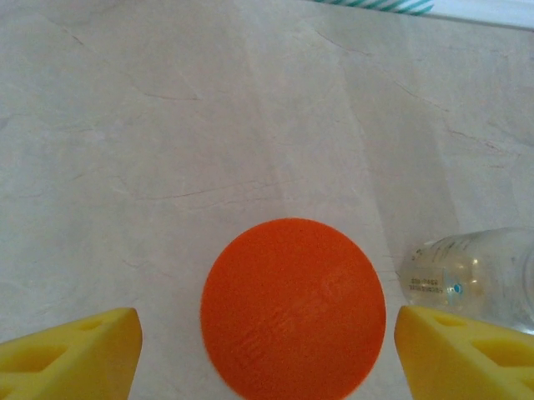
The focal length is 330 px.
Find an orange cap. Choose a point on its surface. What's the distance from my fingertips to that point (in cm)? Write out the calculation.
Where the fingertips would meet: at (268, 324), depth ~ 9.3 cm
Orange cap: at (294, 307), depth ~ 8.5 cm
Forward = object depth - fingertip depth = 8.5 - 9.3 = -0.8 cm
Right of the fingertips ~ 0.7 cm
Down from the fingertips ~ -0.7 cm
Distance = sqrt(forward**2 + right**2 + down**2) = sqrt((-0.8)**2 + 0.7**2 + (-0.7)**2) = 1.3 cm
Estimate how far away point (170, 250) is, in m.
0.192
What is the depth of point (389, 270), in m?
0.202
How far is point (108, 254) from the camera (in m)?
0.188
